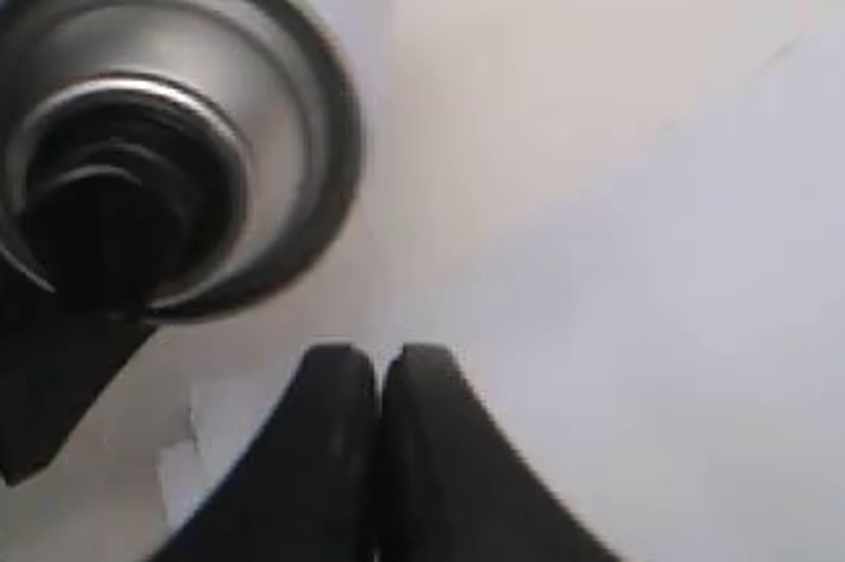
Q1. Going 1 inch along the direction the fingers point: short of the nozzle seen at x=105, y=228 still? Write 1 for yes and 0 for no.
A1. 1

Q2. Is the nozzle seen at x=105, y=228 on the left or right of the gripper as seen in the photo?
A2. Left.

